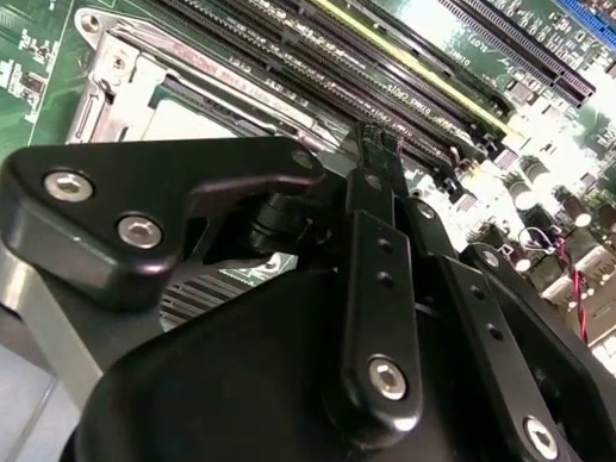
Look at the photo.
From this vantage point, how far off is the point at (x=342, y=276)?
approx. 8.8 centimeters

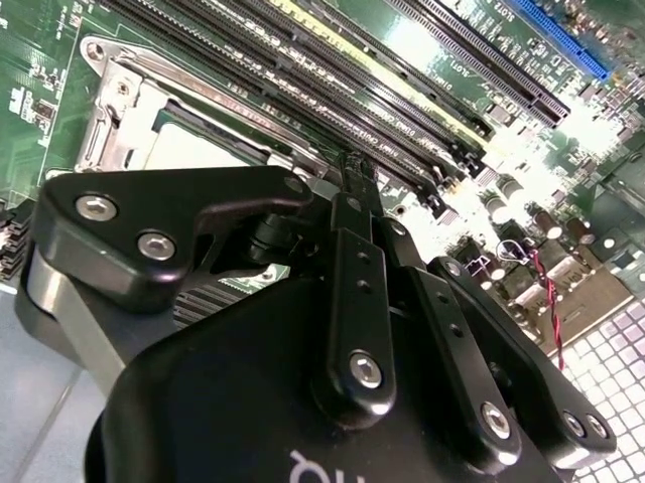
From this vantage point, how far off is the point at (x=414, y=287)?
approx. 10.0 centimeters

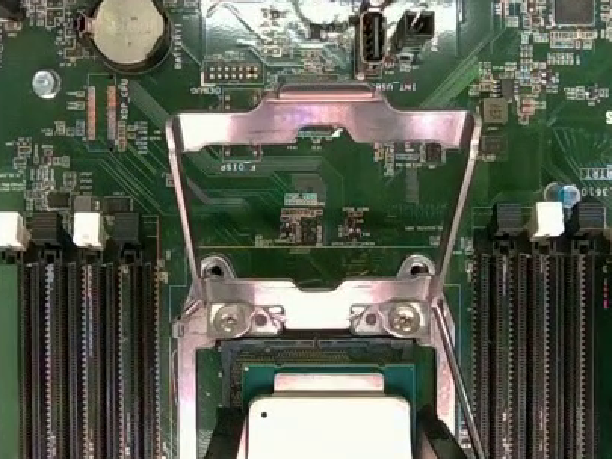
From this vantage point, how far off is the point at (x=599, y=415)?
approx. 16.1 centimeters

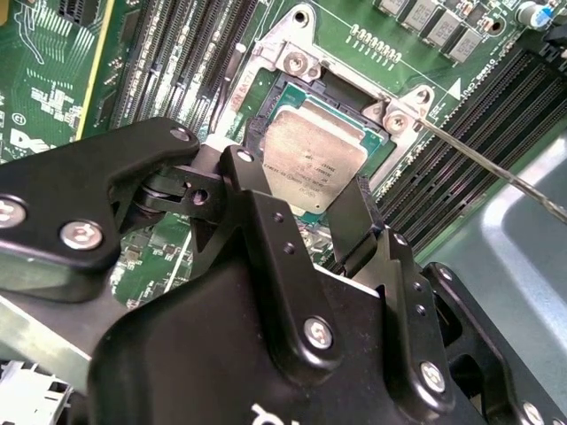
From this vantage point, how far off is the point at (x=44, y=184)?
approx. 6.9 centimeters

